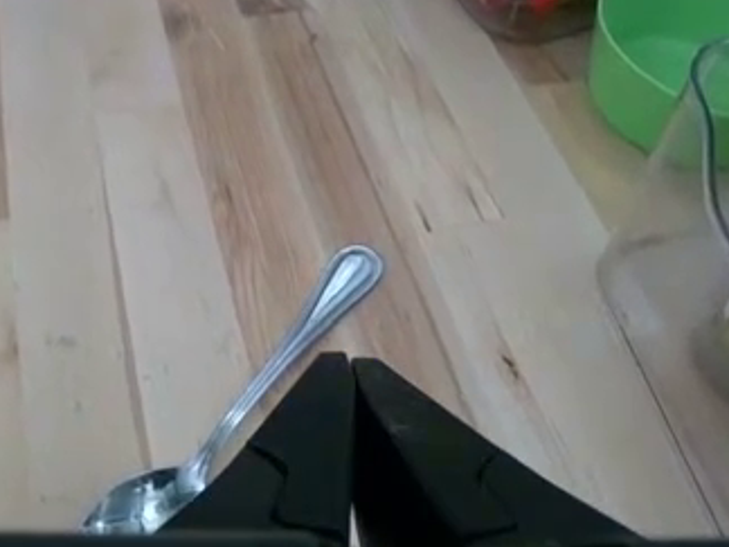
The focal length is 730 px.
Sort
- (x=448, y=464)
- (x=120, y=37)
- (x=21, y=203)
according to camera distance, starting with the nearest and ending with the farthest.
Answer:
(x=448, y=464) → (x=21, y=203) → (x=120, y=37)

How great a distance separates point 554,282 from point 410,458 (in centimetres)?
26.9

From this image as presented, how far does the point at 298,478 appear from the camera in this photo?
0.222ft

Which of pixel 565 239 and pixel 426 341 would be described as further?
pixel 565 239

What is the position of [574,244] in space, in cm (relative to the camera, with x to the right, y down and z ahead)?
(9.4, -1.3, 34.4)

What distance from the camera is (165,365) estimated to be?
281 mm

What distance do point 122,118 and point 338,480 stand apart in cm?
31.9

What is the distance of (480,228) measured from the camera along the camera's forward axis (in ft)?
1.12

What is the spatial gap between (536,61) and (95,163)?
0.24 meters

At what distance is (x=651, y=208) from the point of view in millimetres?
357

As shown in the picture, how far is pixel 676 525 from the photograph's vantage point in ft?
0.91

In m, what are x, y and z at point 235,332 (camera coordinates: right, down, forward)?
(-0.053, 0.024, 0.294)

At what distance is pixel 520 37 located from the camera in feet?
1.36

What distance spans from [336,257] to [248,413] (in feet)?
0.27

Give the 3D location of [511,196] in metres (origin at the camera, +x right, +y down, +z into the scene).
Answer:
(0.069, -0.036, 0.355)

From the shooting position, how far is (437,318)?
12.25 inches

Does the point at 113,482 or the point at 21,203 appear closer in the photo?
the point at 113,482

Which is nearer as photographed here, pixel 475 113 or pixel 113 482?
pixel 113 482

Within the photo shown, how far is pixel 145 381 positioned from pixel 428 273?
0.13m

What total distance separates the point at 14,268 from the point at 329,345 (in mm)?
136

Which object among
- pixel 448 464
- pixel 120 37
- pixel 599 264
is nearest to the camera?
pixel 448 464

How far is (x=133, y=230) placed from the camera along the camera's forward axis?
314mm

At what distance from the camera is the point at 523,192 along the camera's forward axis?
1.172 feet
